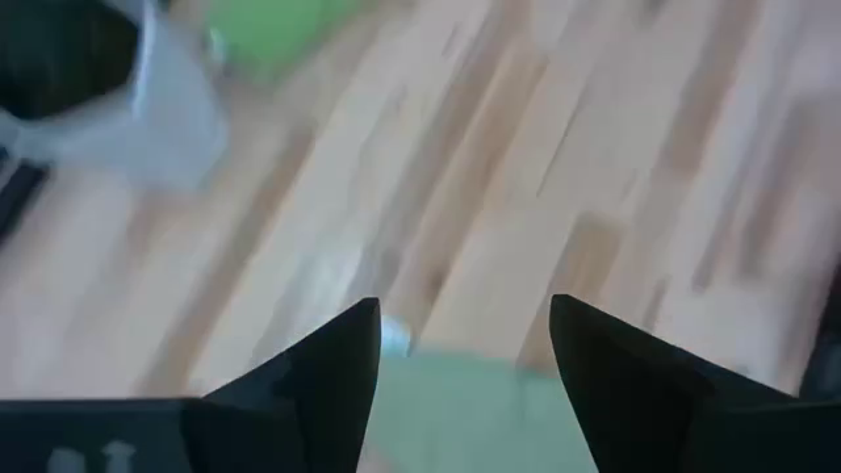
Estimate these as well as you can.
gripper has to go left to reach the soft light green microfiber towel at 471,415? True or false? false
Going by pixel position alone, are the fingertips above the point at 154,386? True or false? True.
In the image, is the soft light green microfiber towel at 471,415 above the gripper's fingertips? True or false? False.
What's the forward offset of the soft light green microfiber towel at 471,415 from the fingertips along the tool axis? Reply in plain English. Estimated 20.0 centimeters.
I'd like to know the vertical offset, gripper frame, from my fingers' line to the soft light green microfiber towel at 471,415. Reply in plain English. 21.5 centimeters down in the wrist view.
